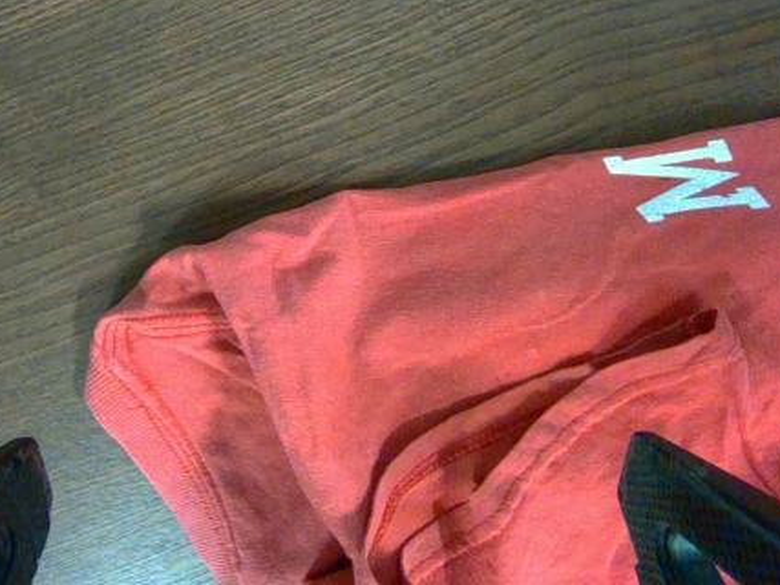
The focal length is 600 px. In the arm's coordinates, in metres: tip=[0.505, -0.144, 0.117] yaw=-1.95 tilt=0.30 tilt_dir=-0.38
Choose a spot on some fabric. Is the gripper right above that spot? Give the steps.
Fabric: at (384, 368)
Going straight down, the gripper lands at: (336, 313)
Offset right in the image ≈ 0.016 m
Offset up in the image ≈ -0.022 m
Image right, in the arm's axes = (cos(yaw), sin(yaw)) = (cos(-1.95), sin(-1.95)) = (-0.370, -0.929)
Image up, in the arm's axes = (-sin(yaw), cos(yaw)) = (0.929, -0.370)
Move = offset right * image right + offset up * image up = 0.016 * (-0.370, -0.929) + (-0.022) * (0.929, -0.370) = (-0.026, -0.007) m
Goal = tip + move = (0.505, -0.144) + (-0.026, -0.007) = (0.479, -0.151) m
Distance to move = sqrt((-0.026)^2 + (-0.007)^2) = 0.027 m
Lined up (within 0.02 m)? 0.027 >= 0.02, so no
